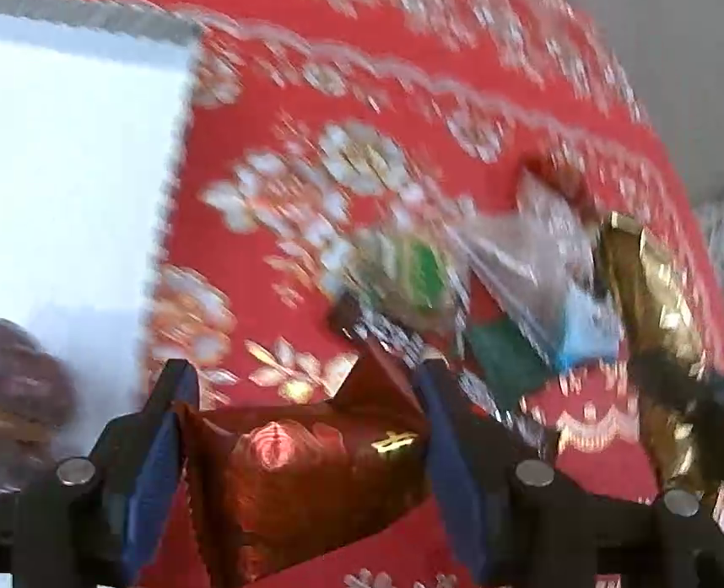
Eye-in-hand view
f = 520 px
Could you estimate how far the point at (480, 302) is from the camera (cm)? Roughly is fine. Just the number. 30
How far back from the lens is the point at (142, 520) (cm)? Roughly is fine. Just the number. 7
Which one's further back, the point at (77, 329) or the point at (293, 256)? point at (293, 256)
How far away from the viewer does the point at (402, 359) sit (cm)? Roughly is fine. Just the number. 24
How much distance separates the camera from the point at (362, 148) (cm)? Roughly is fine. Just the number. 30
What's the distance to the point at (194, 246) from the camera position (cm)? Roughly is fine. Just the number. 23
